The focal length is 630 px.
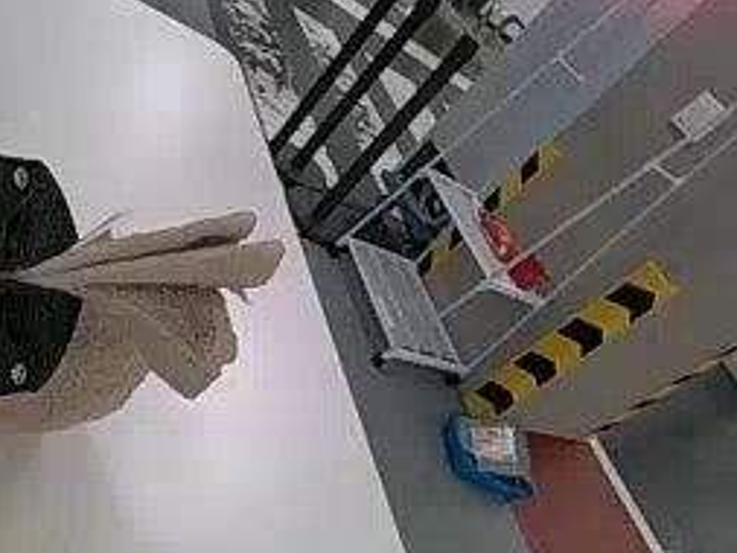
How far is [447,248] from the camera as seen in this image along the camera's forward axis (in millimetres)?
2609

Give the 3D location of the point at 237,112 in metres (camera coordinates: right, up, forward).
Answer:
(-0.162, 0.202, 0.761)

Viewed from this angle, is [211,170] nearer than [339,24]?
Yes

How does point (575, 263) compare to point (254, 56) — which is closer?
point (575, 263)

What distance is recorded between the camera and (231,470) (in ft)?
1.338

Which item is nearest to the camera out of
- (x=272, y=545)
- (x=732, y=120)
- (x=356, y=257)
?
(x=272, y=545)

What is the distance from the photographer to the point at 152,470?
1.205 ft

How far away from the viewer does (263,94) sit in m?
3.077

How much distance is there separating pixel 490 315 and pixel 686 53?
1044mm

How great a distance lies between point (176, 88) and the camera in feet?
2.311

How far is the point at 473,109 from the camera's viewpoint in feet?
9.044

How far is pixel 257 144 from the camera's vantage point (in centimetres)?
74.0

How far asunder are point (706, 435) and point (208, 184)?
4470 millimetres

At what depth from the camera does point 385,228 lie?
288.7 cm

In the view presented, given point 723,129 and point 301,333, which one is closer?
point 301,333

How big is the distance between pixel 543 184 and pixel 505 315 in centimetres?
50.4

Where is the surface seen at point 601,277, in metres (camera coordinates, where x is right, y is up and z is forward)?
(0.731, -0.004, 2.106)

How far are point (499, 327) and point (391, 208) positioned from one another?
89.1 centimetres

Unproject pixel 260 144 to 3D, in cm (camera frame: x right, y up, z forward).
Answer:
(-13.0, 15.8, 74.4)

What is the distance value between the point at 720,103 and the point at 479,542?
1498 millimetres

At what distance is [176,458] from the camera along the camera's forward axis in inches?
15.14

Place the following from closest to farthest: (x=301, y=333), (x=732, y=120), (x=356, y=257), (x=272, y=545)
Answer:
(x=272, y=545), (x=301, y=333), (x=732, y=120), (x=356, y=257)

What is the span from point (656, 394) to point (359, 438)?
96.60 inches
